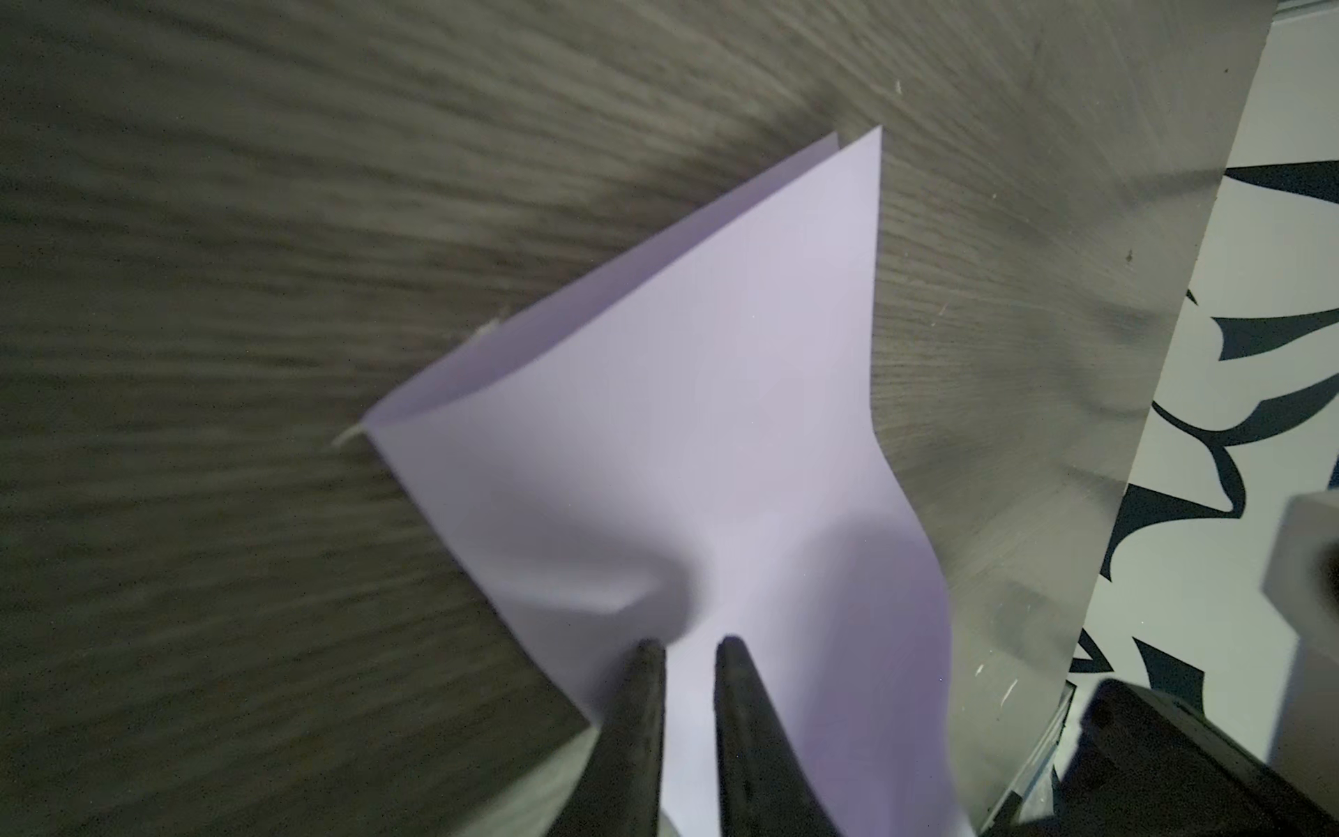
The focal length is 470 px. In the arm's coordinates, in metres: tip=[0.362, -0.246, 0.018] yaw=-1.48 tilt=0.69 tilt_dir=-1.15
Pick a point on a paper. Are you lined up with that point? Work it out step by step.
Paper: at (634, 455)
Where the gripper would land if lowered vertically: (670, 661)
Gap right in the image ≈ -0.008 m
Gap up in the image ≈ 0.044 m
Image right, in the arm's axes = (cos(yaw), sin(yaw)) = (cos(-1.48), sin(-1.48)) = (0.091, -0.996)
Image up, in the arm's axes = (-sin(yaw), cos(yaw)) = (0.996, 0.091)
Move = gap right × image right + gap up × image up = -0.008 × (0.091, -0.996) + 0.044 × (0.996, 0.091) = (0.043, 0.012) m
Target = tip + move = (0.362, -0.246) + (0.043, 0.012) = (0.405, -0.234) m
Distance to move = √(0.043² + 0.012²) = 0.045 m
Lined up (within 0.02 m)? 0.045 ≥ 0.02, so no
